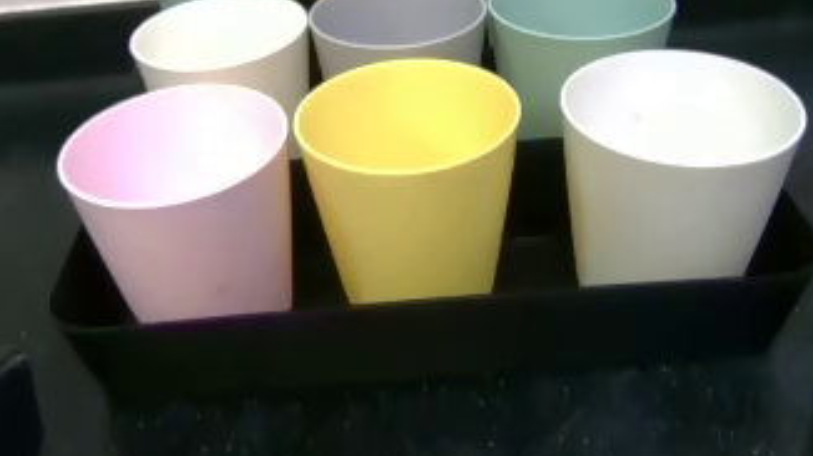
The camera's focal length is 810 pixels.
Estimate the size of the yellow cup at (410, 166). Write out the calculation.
Actual size ≈ 8.4 cm
Edges: (402, 61), (420, 297)
Size in pixels = √((420 - 402)² + (297 - 61)²) = 237 px
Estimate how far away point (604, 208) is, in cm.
25.9
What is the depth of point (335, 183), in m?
0.248
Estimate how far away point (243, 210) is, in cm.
25.3
